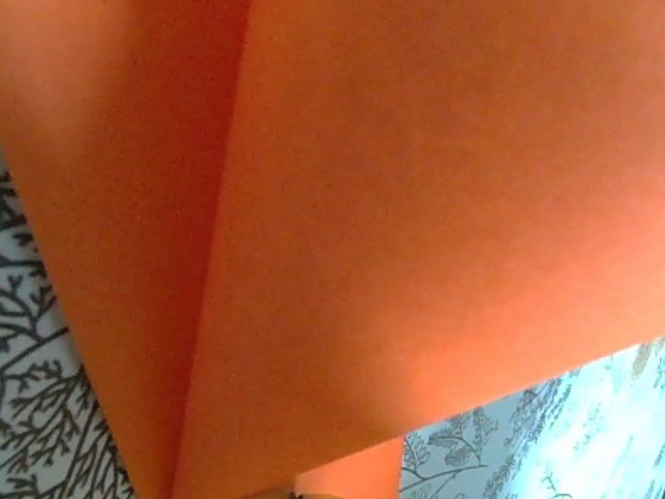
### What's the distance to the surface at (x=494, y=351) from the camera position?
The camera is separated from the surface at (x=494, y=351) by 7.0 centimeters.

### does the surface at (x=388, y=113) exceed 4 centimeters in distance from the camera
yes

### Say how far the surface at (x=477, y=120) is from the surface at (x=505, y=311).
The distance separating the surface at (x=477, y=120) and the surface at (x=505, y=311) is roughly 1.9 centimeters.

### Estimate depth: the surface at (x=266, y=49).
Looking through the camera, the surface at (x=266, y=49) is about 6.2 centimeters away.

### How far does the surface at (x=135, y=299) lie from the point of view of this shot?
Along the camera's viewing axis, the surface at (x=135, y=299) is 6.1 centimeters out.

### What's the depth to the surface at (x=477, y=120)?
The photo places the surface at (x=477, y=120) at a depth of 6.2 centimeters.

### Depth of the surface at (x=505, y=311) from the viewer?
The surface at (x=505, y=311) lies at roughly 6.8 centimeters from the camera.

### At what distance from the camera does the surface at (x=455, y=117) appear?
The range from the camera to the surface at (x=455, y=117) is 6.2 centimeters.

